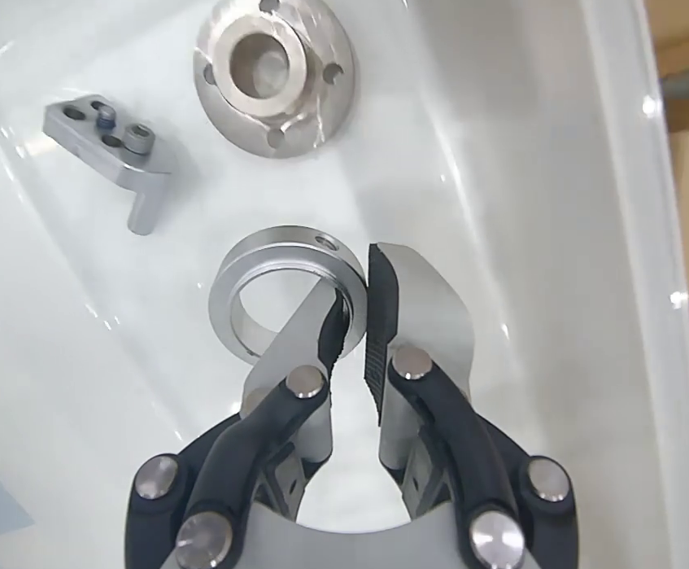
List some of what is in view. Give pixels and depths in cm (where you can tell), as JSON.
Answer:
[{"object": "small grey bracket", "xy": [106, 144], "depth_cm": 13.9}, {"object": "round flange", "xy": [219, 87], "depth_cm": 13.2}, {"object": "silver ring", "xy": [284, 239]}]

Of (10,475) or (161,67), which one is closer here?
(161,67)

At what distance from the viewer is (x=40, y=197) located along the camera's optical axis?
170 millimetres

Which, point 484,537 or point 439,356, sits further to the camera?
point 439,356

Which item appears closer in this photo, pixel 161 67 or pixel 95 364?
pixel 161 67

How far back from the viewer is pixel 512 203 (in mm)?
151

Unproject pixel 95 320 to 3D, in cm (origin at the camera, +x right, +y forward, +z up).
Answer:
(-11.8, 19.2, -1.7)

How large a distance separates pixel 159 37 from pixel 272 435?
148 millimetres

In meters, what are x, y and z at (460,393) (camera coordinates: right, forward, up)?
(0.024, 0.082, -0.023)

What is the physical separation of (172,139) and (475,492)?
15.8cm

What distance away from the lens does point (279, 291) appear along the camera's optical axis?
0.579 ft

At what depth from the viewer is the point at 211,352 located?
0.635ft

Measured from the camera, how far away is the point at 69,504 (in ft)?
0.79

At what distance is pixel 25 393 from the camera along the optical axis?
0.692ft

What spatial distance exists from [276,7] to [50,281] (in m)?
0.16

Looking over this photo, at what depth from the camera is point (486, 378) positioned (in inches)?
7.26

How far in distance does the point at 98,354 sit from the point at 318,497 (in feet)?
0.45

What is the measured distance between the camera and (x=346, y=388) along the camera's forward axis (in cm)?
19.5
